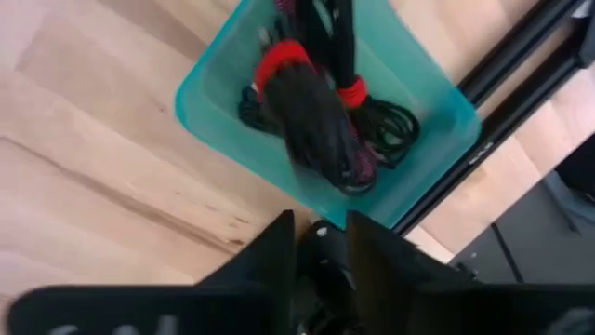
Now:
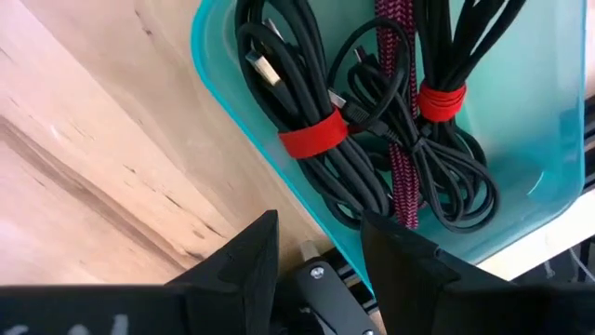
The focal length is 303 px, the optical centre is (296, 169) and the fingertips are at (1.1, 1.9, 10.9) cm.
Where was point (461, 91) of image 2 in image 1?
[358, 82]
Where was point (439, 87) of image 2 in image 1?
[341, 86]
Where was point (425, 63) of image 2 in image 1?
[326, 70]
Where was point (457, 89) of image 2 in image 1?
[354, 83]
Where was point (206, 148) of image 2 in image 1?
[219, 167]
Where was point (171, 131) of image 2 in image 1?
[194, 163]
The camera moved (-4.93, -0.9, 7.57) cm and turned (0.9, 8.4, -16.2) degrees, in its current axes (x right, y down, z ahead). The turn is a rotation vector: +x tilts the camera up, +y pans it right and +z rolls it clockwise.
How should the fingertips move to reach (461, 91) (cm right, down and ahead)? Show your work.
Match in image 1: (358, 82)
Lens distortion: small
Without the rotation = (358, 82) rotated by (-0.9, -8.4, 16.2) degrees = (334, 103)
Disparity in x = 334 - 461 = -127 px
Pixels from centre = 334 - 296 = 38 px
Depth = (focal length * move right - pixels from centre * move ahead) / disparity = (303 * (-4.93) - 38 * 7.57) / (-127) = (-1493.79 - 287.66) / (-127) = -1781.45 / (-127) = 14.0 cm
Right of the camera = (x - centre x) * depth / focal length = (461 - 296) * 14.0 / 303 = 7.6 cm
Down from the camera = (y - centre y) * depth / focal length = (91 - 169) * 14.0 / 303 = -3.6 cm
From the fingertips = (right, down, depth) - fingertips = (7.6, -3.6, 14.0) - (1.1, 1.9, 10.9) = (6.5, -5.5, 3.1) cm
If I closed now, would that point be between the fingertips? no
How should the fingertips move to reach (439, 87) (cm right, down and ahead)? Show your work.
Match in image 1: (341, 86)
Lens distortion: small
Without the rotation = (341, 86) rotated by (-0.9, -8.4, 16.2) degrees = (317, 102)
Disparity in x = 317 - 439 = -122 px
Pixels from centre = 317 - 296 = 21 px
Depth = (focal length * move right - pixels from centre * move ahead) / disparity = (303 * (-4.93) - 21 * 7.57) / (-122) = (-1493.79 - 158.97) / (-122) = -1652.76 / (-122) = 13.5 cm
Right of the camera = (x - centre x) * depth / focal length = (439 - 296) * 13.5 / 303 = 6.4 cm
Down from the camera = (y - centre y) * depth / focal length = (87 - 169) * 13.5 / 303 = -3.7 cm
From the fingertips = (right, down, depth) - fingertips = (6.4, -3.7, 13.5) - (1.1, 1.9, 10.9) = (5.3, -5.6, 2.6) cm
If I closed now, would that point be between the fingertips? no
